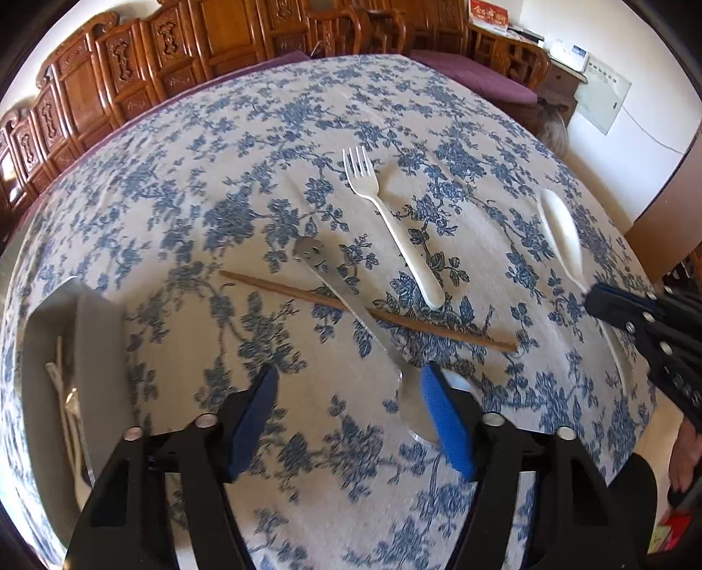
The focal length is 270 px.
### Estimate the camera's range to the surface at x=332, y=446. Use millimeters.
It's roughly 131 millimeters from the lens.

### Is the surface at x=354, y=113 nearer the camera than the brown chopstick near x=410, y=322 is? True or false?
false

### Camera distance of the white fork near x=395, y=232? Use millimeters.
I'd say 184 millimeters.

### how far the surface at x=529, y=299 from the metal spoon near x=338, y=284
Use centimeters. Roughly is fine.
My estimate is 14 centimeters.

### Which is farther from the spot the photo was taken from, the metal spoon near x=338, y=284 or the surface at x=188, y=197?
It would be the surface at x=188, y=197.

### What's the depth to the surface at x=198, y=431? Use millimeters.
It's about 65 millimeters away.

